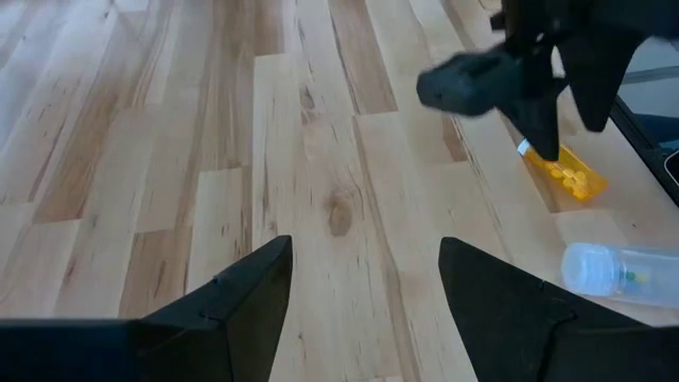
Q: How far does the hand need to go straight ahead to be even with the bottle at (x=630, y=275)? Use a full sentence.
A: Only counting the approach direction, the bottle at (x=630, y=275) is forward of the fingertip plane by 3.3in.
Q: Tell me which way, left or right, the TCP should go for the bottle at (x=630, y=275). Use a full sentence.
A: The bottle at (x=630, y=275) lies to the gripper's right.
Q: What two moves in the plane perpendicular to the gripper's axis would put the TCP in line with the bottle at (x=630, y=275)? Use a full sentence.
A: To line the gripper up with the bottle at (x=630, y=275) in its own frame, it should move 6.6in to the right and 2.5in down.
